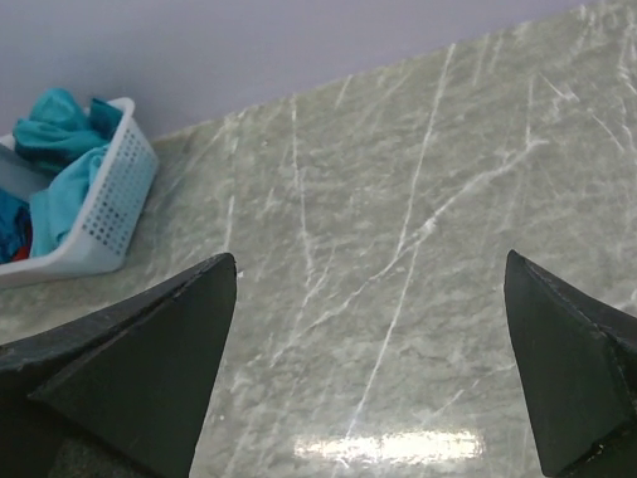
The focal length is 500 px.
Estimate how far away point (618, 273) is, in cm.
41.4
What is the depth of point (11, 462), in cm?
6.3
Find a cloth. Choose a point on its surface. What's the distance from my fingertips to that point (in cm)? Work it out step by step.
Where the fingertips would meet: pixel (367, 265), depth ≈ 14.9 cm
Cloth: pixel (57, 133), depth ≈ 68.7 cm
Ahead = object depth - fingertip depth = 68.7 - 14.9 = 53.8 cm
Right of the fingertips ≈ -45.5 cm
Down from the fingertips ≈ -11.7 cm
Straight-line distance = sqrt(ahead^2 + right^2 + down^2) = sqrt(53.8^2 + (-45.5)^2 + (-11.7)^2) = 71.4 cm
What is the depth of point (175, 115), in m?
0.778
